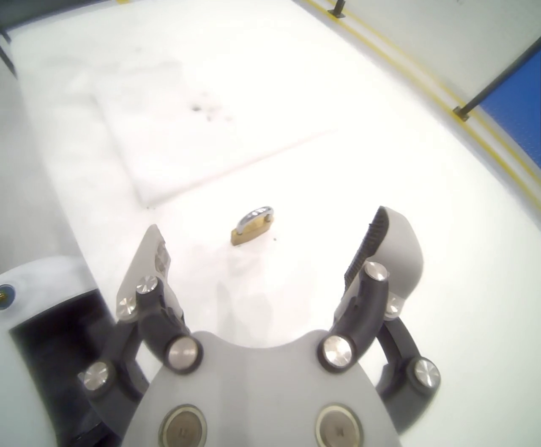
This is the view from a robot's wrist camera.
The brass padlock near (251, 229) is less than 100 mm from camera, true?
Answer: No
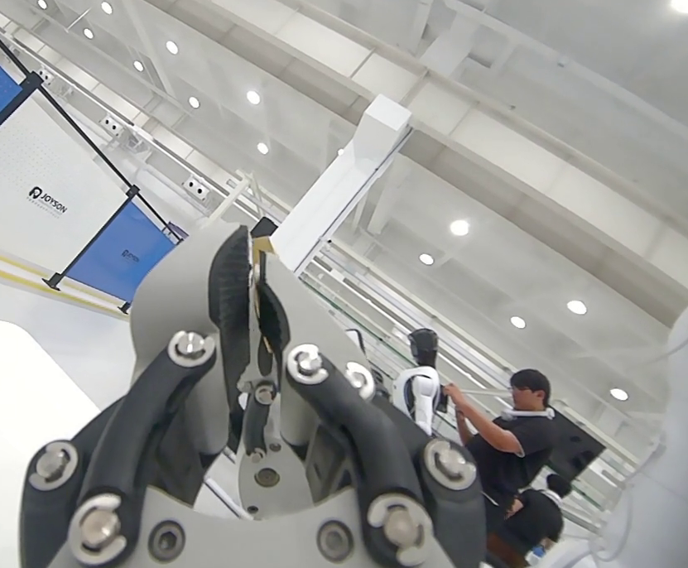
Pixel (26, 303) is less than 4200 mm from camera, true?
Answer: Yes
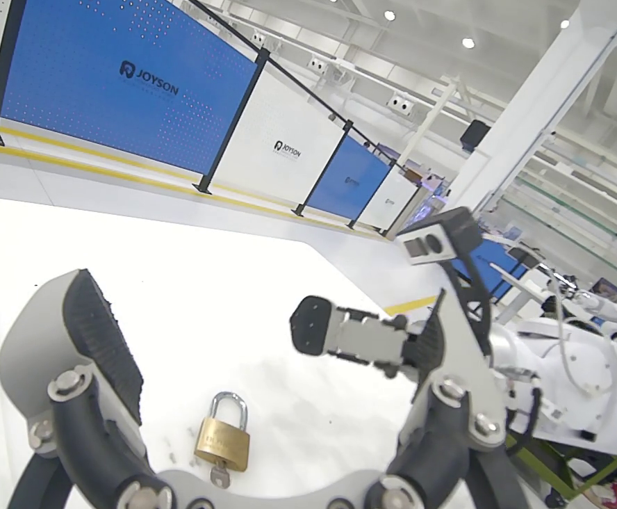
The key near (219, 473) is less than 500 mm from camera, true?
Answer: Yes
